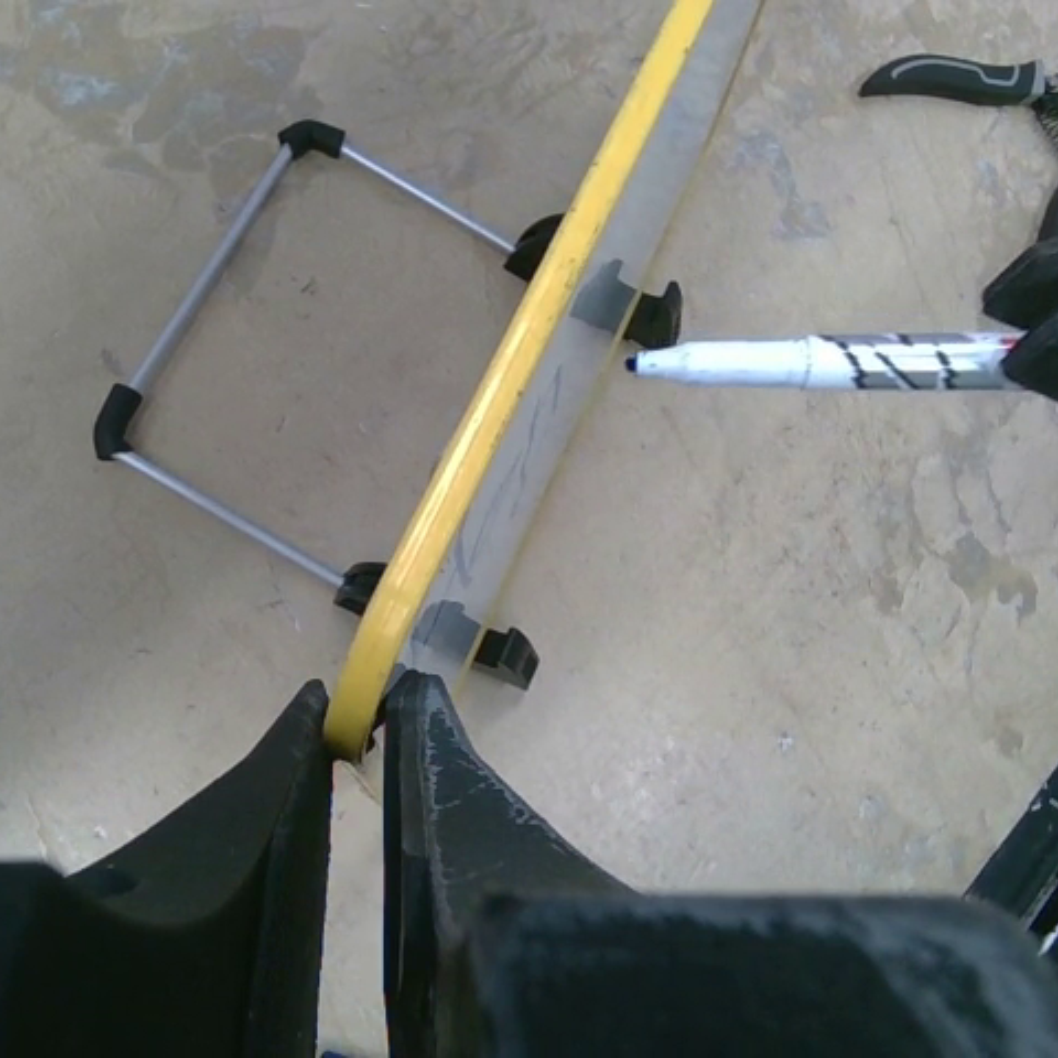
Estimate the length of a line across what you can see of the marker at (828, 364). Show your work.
True size: about 6.0 cm
Endpoints: (627, 369), (1001, 360)
Apparent size = sqrt((1001 - 627)^2 + (369 - 360)^2) = 374 px
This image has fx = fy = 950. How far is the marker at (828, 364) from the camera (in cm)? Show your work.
Distance = focal length * true size / apparent size = 950 * 6.0 / 374 = 15.2 cm
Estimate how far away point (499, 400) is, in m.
0.122
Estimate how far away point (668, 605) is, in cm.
36.6
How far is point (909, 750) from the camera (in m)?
0.380
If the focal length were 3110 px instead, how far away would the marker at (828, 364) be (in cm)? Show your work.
Distance = focal length * true size / apparent size = 3110 * 6.0 / 374 = 49.9 cm
